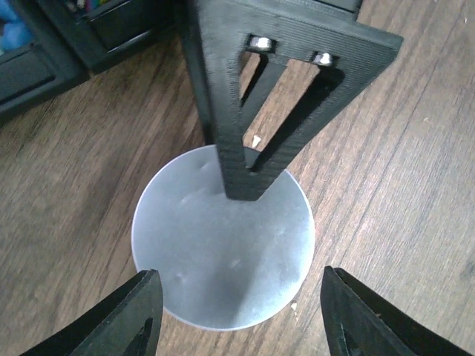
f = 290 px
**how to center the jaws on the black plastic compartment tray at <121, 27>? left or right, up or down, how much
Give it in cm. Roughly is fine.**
left 7 centimeters and up 8 centimeters

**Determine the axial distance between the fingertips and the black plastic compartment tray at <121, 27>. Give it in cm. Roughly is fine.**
11 centimeters

